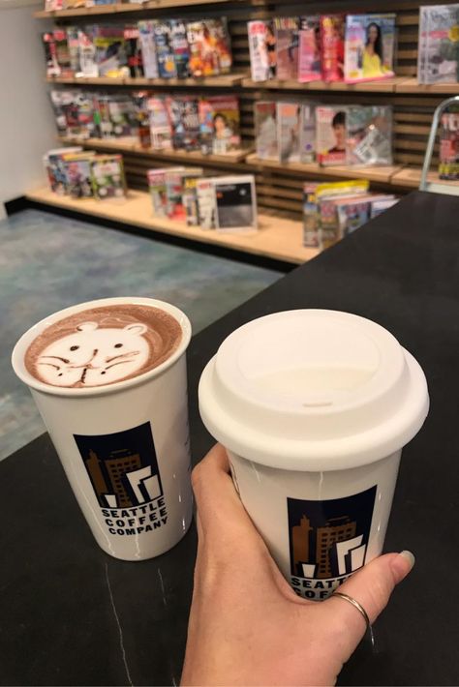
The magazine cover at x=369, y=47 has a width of 0.20 m.
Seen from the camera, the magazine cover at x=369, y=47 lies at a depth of 3.70 m.
